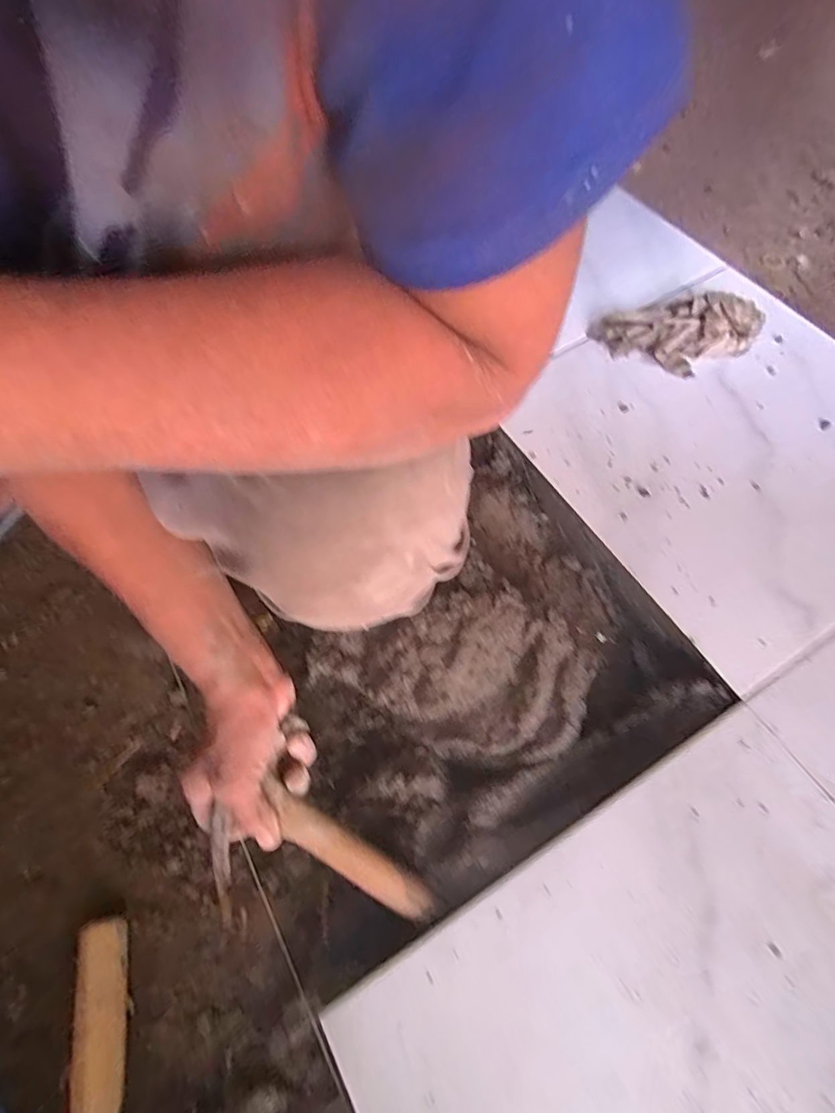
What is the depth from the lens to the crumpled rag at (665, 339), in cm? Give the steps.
Opposite edges: (609, 354), (764, 314)
Physical span parallel to the image plane ≈ 18.4 cm
Span in pixels = √((764 - 609)² + (354 - 314)²) = 160 px
Focal length ≈ 500 px
Distance from the camera = focal length × physical span / span in pixels = 500 × 18.4 / 160 = 57.5 cm
